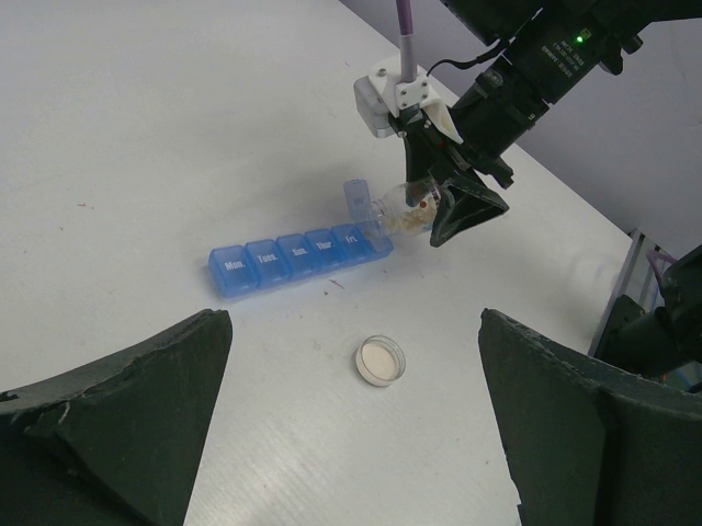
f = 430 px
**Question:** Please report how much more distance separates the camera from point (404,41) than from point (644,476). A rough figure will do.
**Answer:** Approx. 0.18 m.

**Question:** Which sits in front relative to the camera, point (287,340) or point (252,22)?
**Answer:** Point (287,340).

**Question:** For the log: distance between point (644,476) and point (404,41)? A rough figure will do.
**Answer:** Approx. 0.24 m.

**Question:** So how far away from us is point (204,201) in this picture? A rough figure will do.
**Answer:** Approx. 0.39 m.

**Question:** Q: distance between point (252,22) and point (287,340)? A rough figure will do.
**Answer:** Approx. 0.51 m.

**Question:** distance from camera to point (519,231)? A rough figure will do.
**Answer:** Approx. 0.56 m.

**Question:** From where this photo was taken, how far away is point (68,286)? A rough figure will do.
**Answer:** Approx. 0.30 m.

